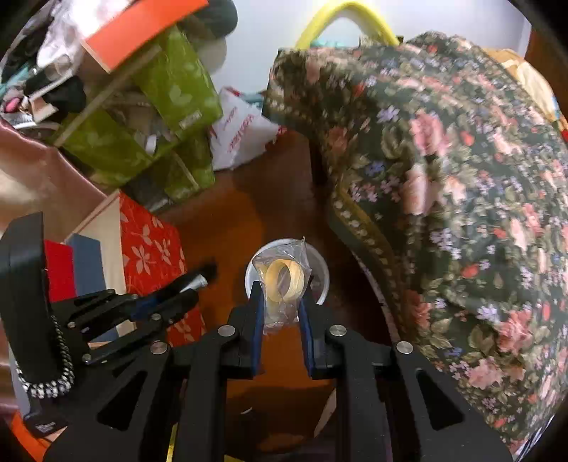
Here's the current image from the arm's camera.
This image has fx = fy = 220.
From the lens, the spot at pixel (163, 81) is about 33.7 cm away.
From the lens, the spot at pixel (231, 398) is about 54.2 cm away.
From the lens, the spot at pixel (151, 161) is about 50.6 cm away.
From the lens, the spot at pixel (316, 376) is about 6.4 cm away.
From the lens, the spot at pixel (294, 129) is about 42.7 cm away.
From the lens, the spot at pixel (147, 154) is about 48.2 cm away.
